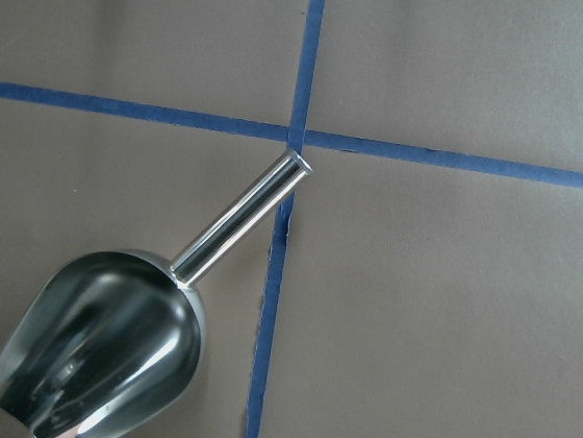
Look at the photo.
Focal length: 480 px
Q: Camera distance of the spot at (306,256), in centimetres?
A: 31.4
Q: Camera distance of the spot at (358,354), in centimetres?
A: 31.5
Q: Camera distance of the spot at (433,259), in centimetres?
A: 31.7
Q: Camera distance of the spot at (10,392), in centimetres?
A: 28.5
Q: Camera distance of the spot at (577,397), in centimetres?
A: 31.8
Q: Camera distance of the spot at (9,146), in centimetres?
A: 31.0
